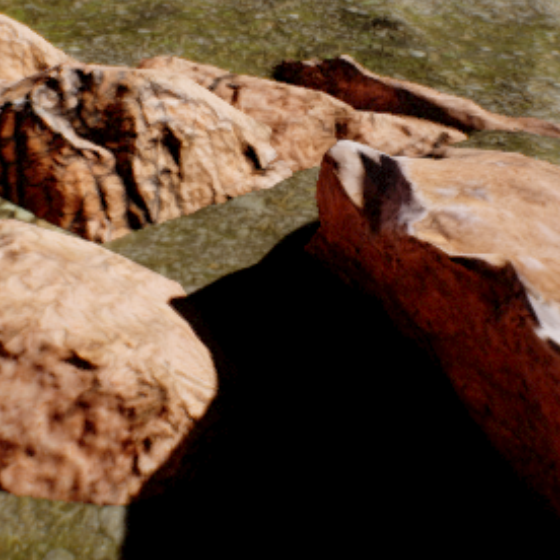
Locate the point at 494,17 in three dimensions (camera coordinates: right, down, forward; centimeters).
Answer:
(2104, -2591, 5984)

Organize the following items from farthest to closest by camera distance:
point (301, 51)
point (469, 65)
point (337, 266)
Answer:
1. point (301, 51)
2. point (469, 65)
3. point (337, 266)

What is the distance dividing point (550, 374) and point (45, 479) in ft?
41.2

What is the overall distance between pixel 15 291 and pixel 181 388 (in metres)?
6.12

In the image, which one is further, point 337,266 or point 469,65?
point 469,65

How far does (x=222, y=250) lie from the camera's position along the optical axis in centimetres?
2741

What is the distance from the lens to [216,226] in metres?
29.2

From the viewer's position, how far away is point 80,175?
28.0m

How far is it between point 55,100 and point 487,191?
67.4ft

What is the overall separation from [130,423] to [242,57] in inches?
1526

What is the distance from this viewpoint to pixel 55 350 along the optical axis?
18701 millimetres

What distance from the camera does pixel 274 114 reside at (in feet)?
118

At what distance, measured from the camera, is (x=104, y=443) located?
58.2 ft

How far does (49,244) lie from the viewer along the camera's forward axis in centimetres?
2277

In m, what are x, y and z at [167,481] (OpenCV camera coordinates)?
(-2.83, 4.86, 17.61)

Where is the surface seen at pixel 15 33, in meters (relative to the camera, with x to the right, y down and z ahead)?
(-16.36, -15.34, 38.12)

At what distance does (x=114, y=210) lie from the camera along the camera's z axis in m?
28.4

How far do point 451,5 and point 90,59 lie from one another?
37.5 m

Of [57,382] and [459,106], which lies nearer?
[57,382]

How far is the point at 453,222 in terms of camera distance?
17288 millimetres

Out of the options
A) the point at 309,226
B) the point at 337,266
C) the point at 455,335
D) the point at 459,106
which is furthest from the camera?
the point at 459,106

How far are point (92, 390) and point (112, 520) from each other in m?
3.22

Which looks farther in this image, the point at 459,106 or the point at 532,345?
the point at 459,106
